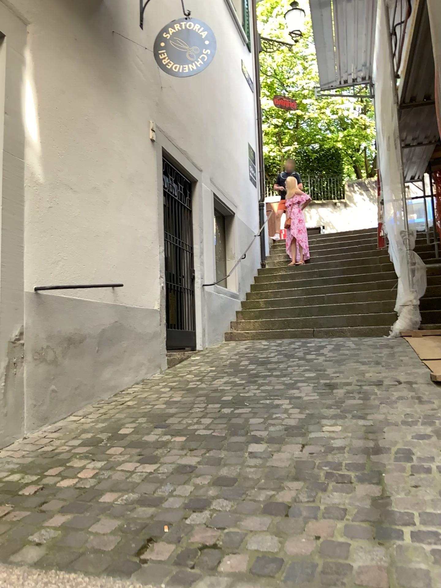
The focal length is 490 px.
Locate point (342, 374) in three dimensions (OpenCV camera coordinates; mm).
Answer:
(934, 634, 3785)

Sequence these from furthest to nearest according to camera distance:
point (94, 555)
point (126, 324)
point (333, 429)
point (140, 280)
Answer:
point (140, 280) > point (126, 324) > point (333, 429) > point (94, 555)

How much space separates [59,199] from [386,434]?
2.51 m

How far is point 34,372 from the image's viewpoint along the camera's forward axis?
298 centimetres

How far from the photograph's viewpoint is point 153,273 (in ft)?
15.3

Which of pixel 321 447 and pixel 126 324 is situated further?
pixel 126 324

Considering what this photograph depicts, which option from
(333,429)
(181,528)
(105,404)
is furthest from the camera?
(105,404)

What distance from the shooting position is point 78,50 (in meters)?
3.69

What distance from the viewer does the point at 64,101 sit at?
347cm

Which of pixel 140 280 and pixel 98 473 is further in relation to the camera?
pixel 140 280

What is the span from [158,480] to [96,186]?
2502mm

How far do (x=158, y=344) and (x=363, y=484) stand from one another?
3119mm

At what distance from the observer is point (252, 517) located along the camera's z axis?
1.66 m

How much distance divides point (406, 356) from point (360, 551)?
3207 mm

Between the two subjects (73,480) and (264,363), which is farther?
(264,363)

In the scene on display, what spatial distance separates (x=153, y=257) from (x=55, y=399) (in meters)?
1.90

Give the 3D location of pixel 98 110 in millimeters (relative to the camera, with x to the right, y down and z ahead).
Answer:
(-984, -1461, 3932)

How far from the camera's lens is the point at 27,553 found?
1.54 metres

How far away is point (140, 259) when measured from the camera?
4402 millimetres

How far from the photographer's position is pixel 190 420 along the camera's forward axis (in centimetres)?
291

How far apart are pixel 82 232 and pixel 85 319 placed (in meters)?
0.64

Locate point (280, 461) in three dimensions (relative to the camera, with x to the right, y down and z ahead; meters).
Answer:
(0.26, 0.74, 2.14)

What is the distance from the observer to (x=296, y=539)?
4.87 feet
